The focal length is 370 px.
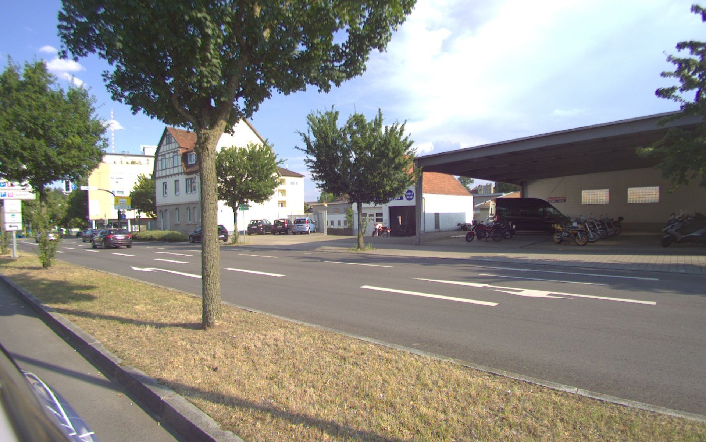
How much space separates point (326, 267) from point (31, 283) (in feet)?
26.1

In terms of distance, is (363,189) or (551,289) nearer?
(551,289)

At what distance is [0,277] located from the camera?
10.4 meters

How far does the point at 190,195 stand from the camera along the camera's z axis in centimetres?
3750

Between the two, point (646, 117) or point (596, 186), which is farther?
point (596, 186)

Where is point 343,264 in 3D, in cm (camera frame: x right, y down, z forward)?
(-16, 160, 1358)

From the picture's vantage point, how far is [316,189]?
835 inches

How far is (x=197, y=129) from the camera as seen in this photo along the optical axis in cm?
425

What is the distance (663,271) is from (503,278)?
4946mm

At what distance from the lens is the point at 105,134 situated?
42.9 ft

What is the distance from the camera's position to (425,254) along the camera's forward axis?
16402 mm

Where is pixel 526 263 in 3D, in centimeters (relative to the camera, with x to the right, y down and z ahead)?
(621, 146, 1276)

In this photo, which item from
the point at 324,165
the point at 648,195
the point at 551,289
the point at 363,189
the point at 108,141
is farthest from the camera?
the point at 648,195

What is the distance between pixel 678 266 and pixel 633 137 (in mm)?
9247

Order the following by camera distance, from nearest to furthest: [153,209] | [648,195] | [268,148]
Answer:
[268,148] → [648,195] → [153,209]

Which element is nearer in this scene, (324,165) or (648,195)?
(324,165)

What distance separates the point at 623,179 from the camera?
99.0ft

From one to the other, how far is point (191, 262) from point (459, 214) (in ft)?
93.8

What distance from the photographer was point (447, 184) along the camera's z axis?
38718mm

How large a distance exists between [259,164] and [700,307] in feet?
74.4

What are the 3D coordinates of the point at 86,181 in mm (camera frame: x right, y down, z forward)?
(-8696, -1233, 12245)

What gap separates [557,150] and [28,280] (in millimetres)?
22590

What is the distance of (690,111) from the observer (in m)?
11.1
